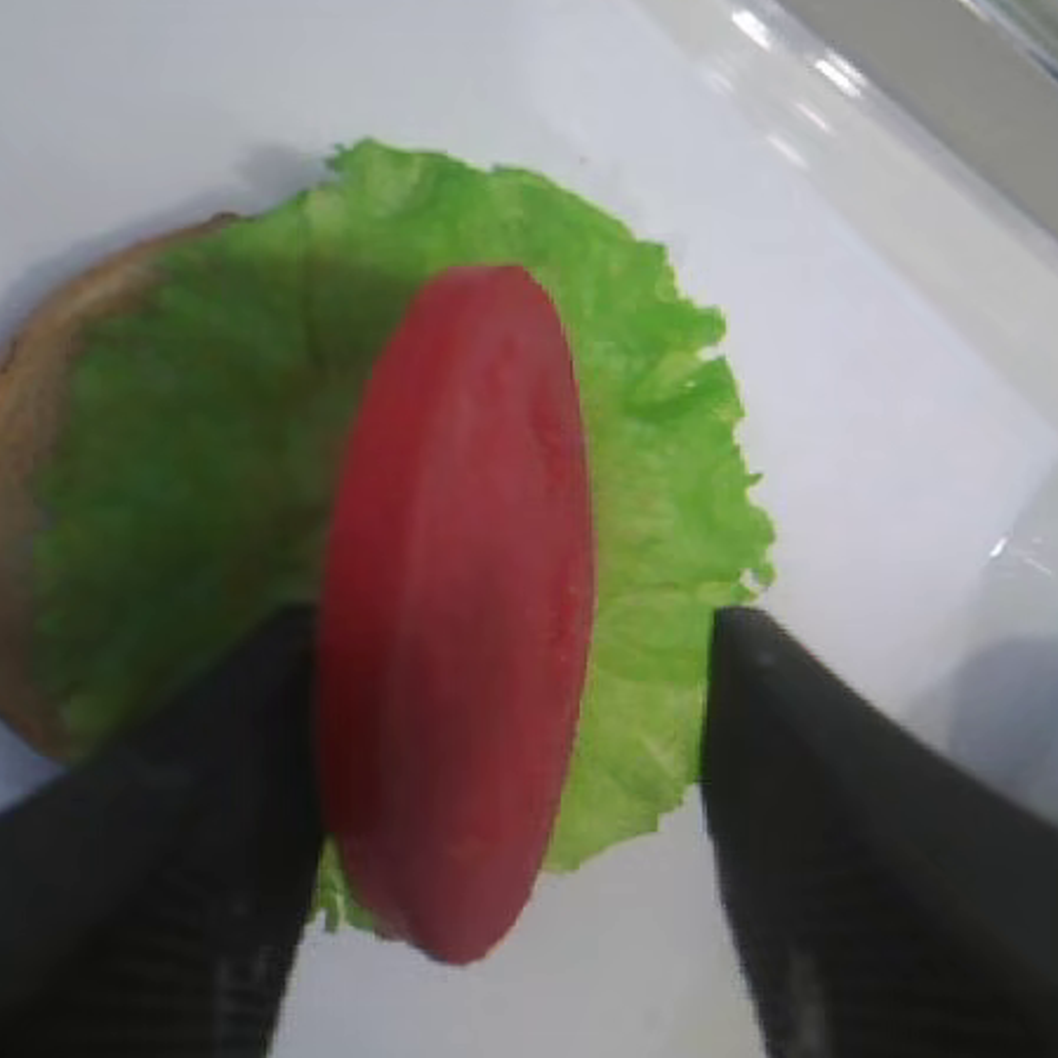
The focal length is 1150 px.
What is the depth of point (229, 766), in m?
0.084
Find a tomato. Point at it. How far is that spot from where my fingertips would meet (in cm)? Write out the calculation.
Where the fingertips would meet: pixel (525, 692), depth ≈ 12.2 cm
Tomato: pixel (458, 599), depth ≈ 11.0 cm
Ahead = object depth − fingertip depth = 11.0 − 12.2 = -1.2 cm
Right of the fingertips ≈ -0.6 cm
Down from the fingertips ≈ -1.1 cm
Distance = √(ahead² + right² + down²) = √((-1.2)² + (-0.6)² + (-1.1)²) = 1.7 cm
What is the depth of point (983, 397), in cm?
22.8
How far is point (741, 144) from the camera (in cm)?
20.4
